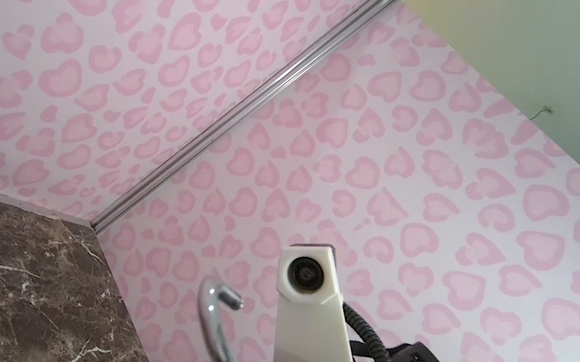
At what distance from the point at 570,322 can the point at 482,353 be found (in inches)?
5.91

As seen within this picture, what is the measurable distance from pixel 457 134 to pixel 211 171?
54.8 centimetres

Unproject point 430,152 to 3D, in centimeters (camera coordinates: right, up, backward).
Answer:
(28.4, 5.6, -88.1)

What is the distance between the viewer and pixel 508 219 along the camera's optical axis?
84.1 centimetres

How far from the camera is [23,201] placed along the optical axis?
64.3 centimetres

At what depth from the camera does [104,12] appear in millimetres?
498

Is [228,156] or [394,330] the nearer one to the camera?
[394,330]

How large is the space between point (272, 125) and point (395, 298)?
0.453 meters

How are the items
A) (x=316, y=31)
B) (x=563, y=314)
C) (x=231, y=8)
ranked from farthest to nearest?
(x=316, y=31), (x=563, y=314), (x=231, y=8)

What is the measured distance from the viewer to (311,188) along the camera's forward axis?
0.885 metres

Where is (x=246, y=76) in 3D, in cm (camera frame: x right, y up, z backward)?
(-10.8, 22.8, -85.6)

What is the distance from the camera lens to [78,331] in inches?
22.42

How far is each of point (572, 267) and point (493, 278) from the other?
0.122 m

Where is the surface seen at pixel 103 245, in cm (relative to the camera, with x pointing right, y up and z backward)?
(-50.6, -16.5, -88.8)

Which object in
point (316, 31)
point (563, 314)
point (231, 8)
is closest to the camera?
point (231, 8)

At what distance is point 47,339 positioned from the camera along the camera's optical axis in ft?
1.608

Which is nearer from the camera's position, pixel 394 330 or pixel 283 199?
pixel 394 330

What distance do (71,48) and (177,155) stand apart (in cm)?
42.9

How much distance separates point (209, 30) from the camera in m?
0.674

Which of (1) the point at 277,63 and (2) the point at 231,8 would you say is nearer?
(2) the point at 231,8

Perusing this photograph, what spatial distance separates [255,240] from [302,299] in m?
0.645

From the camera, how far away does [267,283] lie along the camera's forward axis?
0.842 m

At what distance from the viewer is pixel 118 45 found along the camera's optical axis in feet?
1.818
